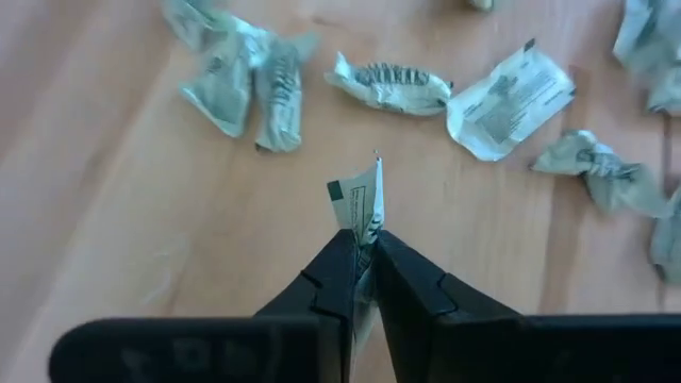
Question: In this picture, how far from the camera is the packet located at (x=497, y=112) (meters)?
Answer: 0.148 m

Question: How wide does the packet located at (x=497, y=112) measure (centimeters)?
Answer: 3.1 cm

